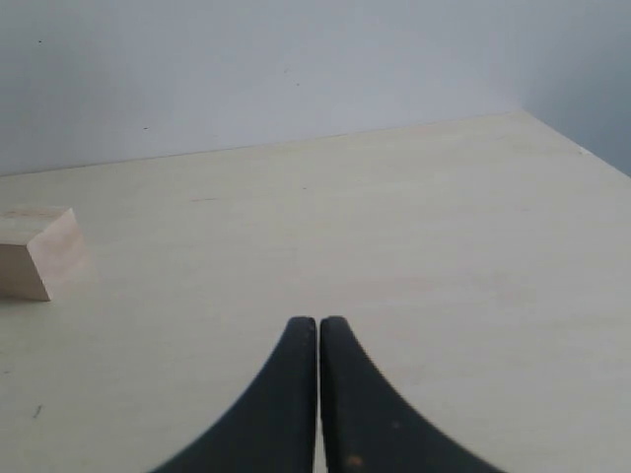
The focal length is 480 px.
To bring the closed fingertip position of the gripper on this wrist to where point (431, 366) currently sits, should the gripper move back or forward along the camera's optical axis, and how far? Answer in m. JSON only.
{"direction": "forward", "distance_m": 0.213}

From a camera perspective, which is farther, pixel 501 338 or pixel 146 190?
pixel 146 190

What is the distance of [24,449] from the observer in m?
0.30

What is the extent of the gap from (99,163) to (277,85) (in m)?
0.27

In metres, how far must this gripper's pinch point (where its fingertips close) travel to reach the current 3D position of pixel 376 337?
0.25

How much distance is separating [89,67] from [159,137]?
4.61 inches

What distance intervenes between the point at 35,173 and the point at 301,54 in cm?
38.2

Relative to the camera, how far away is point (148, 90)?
2.049ft

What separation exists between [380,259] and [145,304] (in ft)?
0.68

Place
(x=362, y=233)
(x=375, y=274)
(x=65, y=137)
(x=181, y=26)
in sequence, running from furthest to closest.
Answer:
(x=65, y=137), (x=181, y=26), (x=362, y=233), (x=375, y=274)

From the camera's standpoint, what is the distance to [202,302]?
409mm

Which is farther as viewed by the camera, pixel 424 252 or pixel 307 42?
pixel 307 42

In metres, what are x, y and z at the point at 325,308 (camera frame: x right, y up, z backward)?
(0.010, -0.073, -0.388)

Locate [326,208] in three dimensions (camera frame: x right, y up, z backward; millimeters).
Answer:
(14, 10, -525)

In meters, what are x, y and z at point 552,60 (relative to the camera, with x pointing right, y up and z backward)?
(0.331, 0.218, -0.680)

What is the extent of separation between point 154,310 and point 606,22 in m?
0.68

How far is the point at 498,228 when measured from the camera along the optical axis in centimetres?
46.8

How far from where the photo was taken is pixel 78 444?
1.003ft

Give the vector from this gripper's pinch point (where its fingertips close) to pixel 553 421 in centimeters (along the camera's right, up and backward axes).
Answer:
(14.1, -8.8, -17.2)

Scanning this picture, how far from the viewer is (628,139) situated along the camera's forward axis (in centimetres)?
77.4

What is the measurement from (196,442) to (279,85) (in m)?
0.61

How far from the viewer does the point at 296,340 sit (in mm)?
100

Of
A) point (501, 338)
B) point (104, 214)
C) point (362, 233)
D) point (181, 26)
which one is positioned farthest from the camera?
point (181, 26)

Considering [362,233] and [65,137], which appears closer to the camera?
[362,233]

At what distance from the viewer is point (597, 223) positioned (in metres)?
0.47

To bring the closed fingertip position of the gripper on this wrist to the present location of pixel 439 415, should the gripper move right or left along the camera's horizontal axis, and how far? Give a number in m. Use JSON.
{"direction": "right", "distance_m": 0.076}

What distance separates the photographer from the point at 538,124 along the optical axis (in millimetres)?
681
